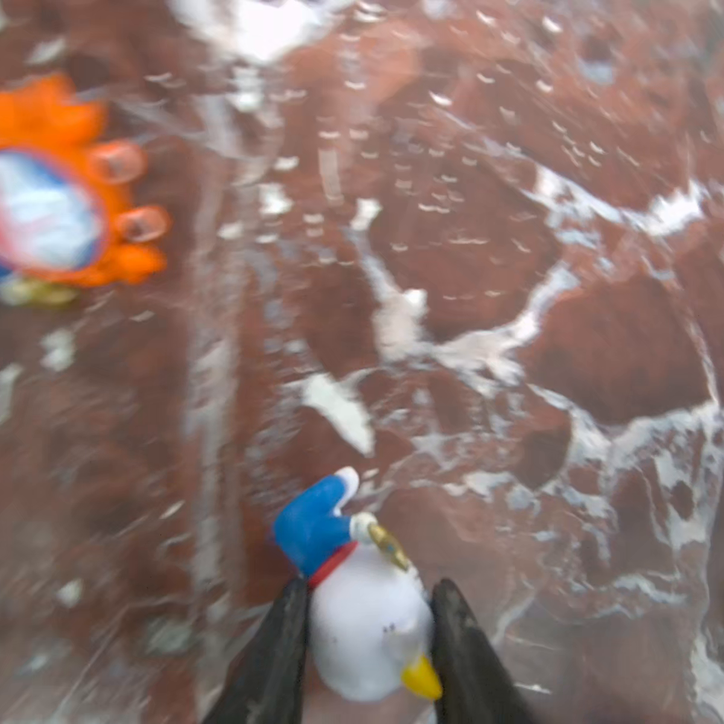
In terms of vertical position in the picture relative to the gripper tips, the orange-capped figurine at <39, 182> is further up.
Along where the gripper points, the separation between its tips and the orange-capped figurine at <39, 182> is 2.6 centimeters.
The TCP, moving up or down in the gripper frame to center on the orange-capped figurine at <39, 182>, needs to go 8.1 centimeters up.
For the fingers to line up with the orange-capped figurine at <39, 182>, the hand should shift 6.3 centimeters to the left.
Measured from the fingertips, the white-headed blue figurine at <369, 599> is 1.3 centimeters away.
